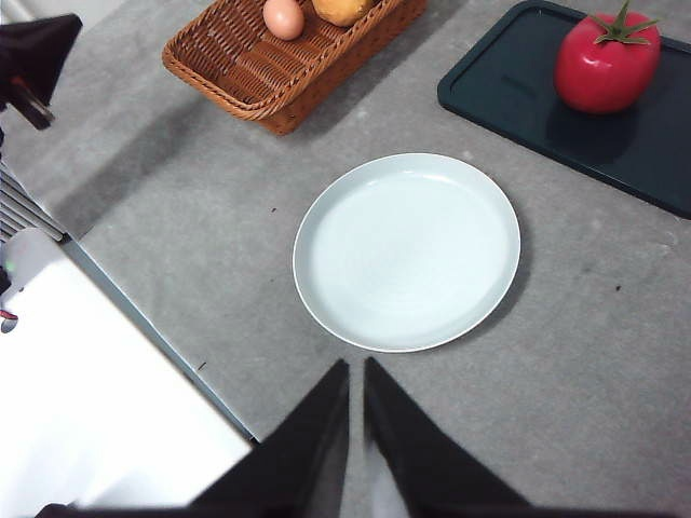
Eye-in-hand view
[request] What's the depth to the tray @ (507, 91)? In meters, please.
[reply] 0.462 m
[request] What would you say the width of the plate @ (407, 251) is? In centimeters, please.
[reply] 18.4 cm
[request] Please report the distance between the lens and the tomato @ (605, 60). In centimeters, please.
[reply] 37.3 cm
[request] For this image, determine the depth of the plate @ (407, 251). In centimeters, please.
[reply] 40.8 cm
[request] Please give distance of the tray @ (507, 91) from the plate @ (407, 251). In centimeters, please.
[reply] 19.1 cm
